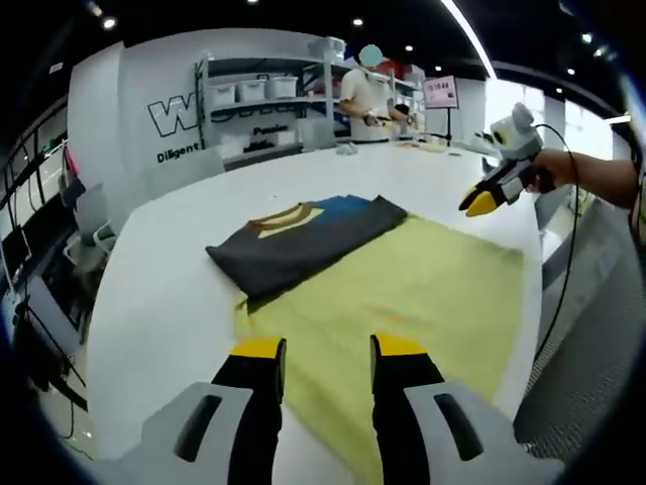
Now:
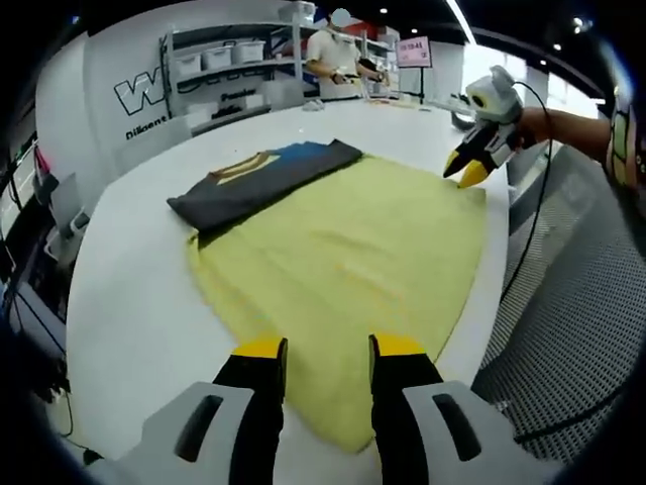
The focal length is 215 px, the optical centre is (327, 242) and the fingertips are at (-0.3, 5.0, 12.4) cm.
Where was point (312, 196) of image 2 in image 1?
[362, 264]
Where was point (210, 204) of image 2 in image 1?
[255, 263]
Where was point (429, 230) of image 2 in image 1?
[475, 302]
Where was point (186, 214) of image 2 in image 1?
[229, 271]
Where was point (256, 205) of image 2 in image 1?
[306, 271]
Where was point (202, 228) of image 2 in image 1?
[251, 293]
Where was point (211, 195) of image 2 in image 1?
[255, 250]
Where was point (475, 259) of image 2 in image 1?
[514, 330]
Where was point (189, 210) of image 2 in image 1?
[233, 267]
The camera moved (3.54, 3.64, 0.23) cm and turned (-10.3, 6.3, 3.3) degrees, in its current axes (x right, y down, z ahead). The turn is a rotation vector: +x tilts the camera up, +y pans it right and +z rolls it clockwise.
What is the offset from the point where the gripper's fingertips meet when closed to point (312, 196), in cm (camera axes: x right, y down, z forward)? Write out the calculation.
In image 1: (362, 264)
Lens distortion: small
With the camera's turn undone = (362, 264) rotated by (10.3, -6.3, -3.3) degrees = (338, 224)
Shift in y = 224 - 196 = 28 px
Pixels from centre = 224 - 242 = -18 px
Depth = (focal length * move down - pixels from centre * move ahead) / shift = (215 * 3.64 - (-18) * 0.23) / 28 = (782.6 - (-4.14)) / 28 = 786.74 / 28 = 28.1 cm
Right of the camera = (x - centre x) * depth / focal length = (312 - 327) * 28.1 / 215 = -2.0 cm
Down from the camera = (y - centre y) * depth / focal length = (196 - 242) * 28.1 / 215 = -6.0 cm
Offset = (right, down, depth) - fingertips = (-2.0, -6.0, 28.1) - (-0.3, 5.0, 12.4) = (-1.7, -11.0, 15.7) cm
Between the fingers? no
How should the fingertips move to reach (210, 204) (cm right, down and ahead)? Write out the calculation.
In image 1: (255, 263)
Lens distortion: too large to triangulate
Estimated depth ~ 24.7 cm
Right of the camera ~ -15.3 cm
Down from the camera ~ -4.9 cm
Offset = (right, down, depth) - fingertips = (-15.3, -4.9, 24.7) - (-0.3, 5.0, 12.4) = (-15.0, -9.9, 12.3) cm
Between the fingers? no
